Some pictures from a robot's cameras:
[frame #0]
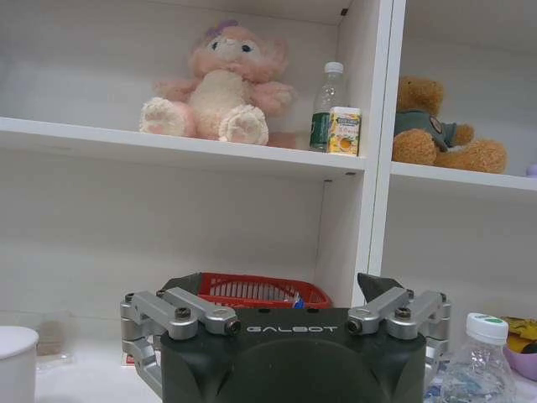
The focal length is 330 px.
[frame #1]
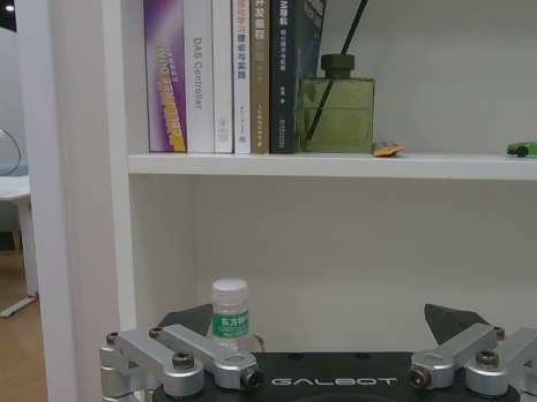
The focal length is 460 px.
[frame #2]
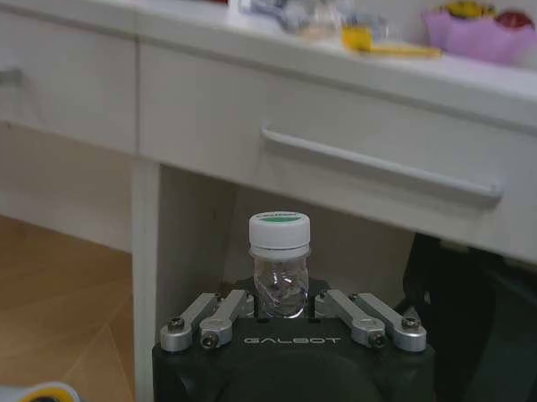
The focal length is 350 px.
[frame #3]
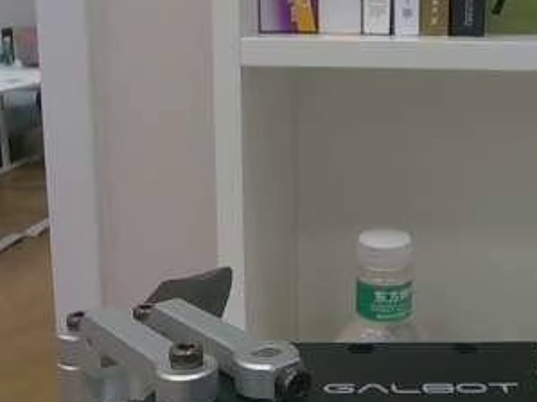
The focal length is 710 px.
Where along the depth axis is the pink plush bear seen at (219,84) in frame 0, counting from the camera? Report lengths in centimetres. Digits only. 56.7
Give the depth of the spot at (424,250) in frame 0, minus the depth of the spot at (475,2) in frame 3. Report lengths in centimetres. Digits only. 25.8
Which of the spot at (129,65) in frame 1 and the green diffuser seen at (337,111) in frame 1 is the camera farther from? green diffuser seen at (337,111) in frame 1
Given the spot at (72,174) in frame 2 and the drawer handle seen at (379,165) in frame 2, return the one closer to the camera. drawer handle seen at (379,165) in frame 2
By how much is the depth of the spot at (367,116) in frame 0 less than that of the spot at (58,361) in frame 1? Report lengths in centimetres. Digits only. 28.9
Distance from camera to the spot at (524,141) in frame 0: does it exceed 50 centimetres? Yes.
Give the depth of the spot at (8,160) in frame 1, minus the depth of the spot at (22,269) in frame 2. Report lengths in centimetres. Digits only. 311.1
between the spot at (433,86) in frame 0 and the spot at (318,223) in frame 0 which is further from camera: spot at (318,223) in frame 0
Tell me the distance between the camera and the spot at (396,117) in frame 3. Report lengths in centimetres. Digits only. 67.9
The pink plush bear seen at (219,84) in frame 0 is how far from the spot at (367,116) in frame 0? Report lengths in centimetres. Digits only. 25.7
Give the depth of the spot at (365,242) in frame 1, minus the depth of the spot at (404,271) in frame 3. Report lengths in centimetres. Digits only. 19.3
